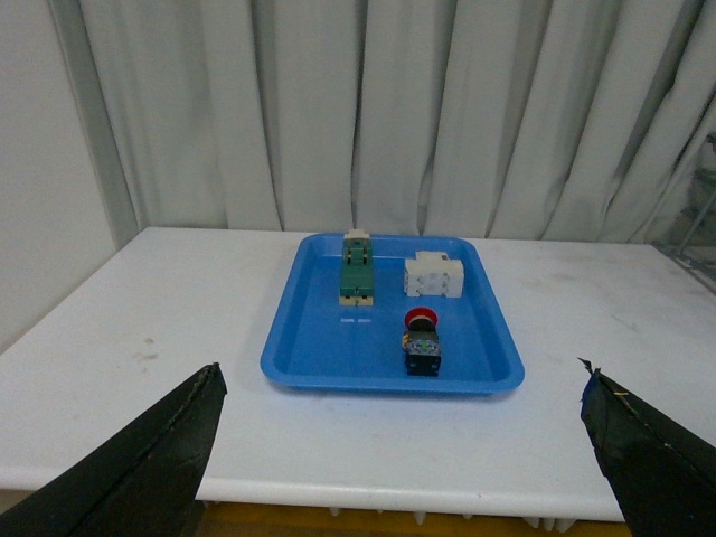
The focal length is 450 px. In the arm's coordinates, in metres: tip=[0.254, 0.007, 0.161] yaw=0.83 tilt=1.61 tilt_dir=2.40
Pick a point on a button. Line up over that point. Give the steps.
Button: at (423, 341)
Spot straight below the gripper: below the picture
Error right in the picture ≈ 0.063 m
Error up in the picture ≈ 0.300 m
Picture right, in the arm's axes = (cos(yaw), sin(yaw)) = (cos(0.83), sin(0.83)) = (0.675, 0.738)
Picture up, in the arm's axes = (-sin(yaw), cos(yaw)) = (-0.738, 0.675)
Move = error right × picture right + error up × picture up = 0.063 × (0.675, 0.738) + 0.300 × (-0.738, 0.675) = (-0.179, 0.249) m
Target = tip + move = (0.254, 0.007) + (-0.179, 0.249) = (0.075, 0.256) m
Distance to move = √((-0.179)² + 0.249²) = 0.307 m
Lined up before the move (within 0.02 m)? 0.307 ≥ 0.02, so no
